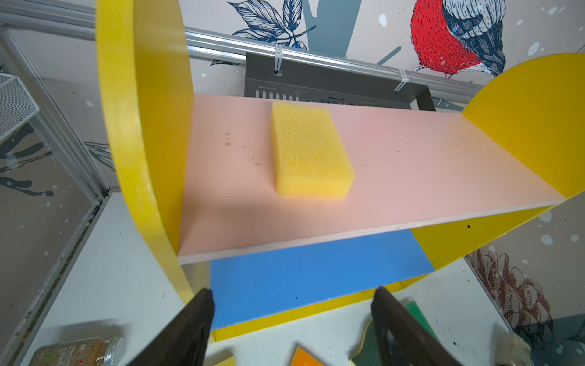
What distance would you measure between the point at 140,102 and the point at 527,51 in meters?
0.789

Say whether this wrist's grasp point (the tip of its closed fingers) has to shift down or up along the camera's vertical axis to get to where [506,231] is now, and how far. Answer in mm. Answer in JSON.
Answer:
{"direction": "down", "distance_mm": 34}

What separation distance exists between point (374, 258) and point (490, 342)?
16.35 inches

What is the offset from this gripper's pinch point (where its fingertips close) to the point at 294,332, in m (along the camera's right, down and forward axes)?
(0.008, 0.278, 0.375)

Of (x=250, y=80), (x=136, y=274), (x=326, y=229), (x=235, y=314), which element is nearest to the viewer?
(x=326, y=229)

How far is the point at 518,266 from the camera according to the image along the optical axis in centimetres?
60.6

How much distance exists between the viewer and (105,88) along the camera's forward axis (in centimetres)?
7.7

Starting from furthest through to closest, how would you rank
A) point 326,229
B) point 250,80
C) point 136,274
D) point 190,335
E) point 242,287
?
point 136,274 → point 250,80 → point 242,287 → point 326,229 → point 190,335

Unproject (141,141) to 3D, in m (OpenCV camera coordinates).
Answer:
(-0.061, -0.014, 0.084)

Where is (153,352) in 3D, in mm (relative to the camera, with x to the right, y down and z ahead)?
(-41, 48, 61)

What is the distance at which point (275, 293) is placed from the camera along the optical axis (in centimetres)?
38.1

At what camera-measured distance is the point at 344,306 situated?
1.722 feet

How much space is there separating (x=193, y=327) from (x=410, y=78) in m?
0.542

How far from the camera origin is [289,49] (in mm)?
394

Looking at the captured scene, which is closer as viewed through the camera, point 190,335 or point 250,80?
point 190,335

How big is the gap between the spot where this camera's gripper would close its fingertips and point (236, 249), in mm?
67

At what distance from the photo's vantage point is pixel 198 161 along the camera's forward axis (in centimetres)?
19.1

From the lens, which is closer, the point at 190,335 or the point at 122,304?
the point at 190,335

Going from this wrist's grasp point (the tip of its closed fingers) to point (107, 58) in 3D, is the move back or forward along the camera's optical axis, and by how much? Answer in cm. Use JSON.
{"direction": "back", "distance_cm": 1.8}

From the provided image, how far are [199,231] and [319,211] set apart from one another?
0.323 ft

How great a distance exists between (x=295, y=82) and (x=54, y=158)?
0.587 metres

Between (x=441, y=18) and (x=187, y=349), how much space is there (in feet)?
2.042

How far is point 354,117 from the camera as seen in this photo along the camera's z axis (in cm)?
30.4

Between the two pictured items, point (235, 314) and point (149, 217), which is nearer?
point (149, 217)

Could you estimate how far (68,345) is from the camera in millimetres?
348

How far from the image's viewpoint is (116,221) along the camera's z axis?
0.544 metres

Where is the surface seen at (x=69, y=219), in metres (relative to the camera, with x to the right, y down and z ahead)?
(-0.577, 0.101, 0.534)
